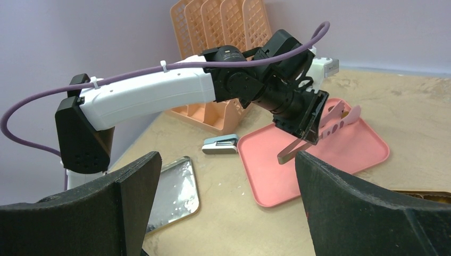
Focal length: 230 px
> The stapler at x=218, y=145 — how wide is it in reality? A rough figure will do. Answer in a sentence.
I'd estimate 2 inches.
> Which is closer to the camera if you compare the tweezers at x=350, y=117 and the stapler at x=218, y=145? Tell me briefly.
Looks like the tweezers.
> How far back from the lens is the pink tray? A rough figure will do. Tell me briefly.
Roughly 20 inches from the viewpoint.
> What length does the stapler at x=218, y=145 have? A rough figure will do. Tell me briefly.
Roughly 4 inches.
